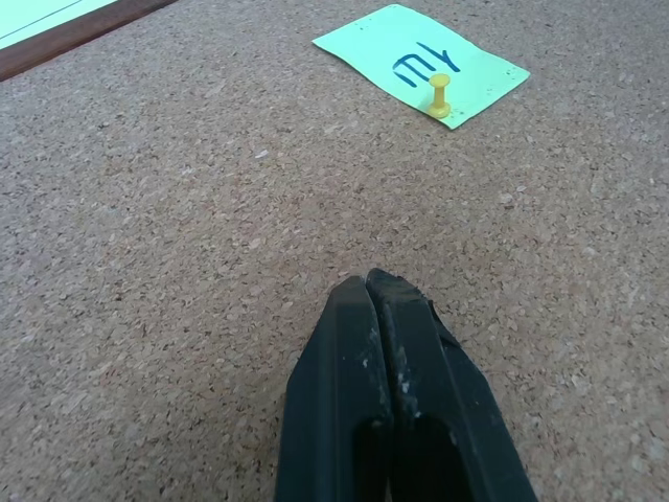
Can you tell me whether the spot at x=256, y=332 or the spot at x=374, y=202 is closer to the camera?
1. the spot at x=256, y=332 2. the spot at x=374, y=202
1
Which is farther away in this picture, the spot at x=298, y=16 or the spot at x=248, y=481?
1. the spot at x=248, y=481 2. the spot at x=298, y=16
2
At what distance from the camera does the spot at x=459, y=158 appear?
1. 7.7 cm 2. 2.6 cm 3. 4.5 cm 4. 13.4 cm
4
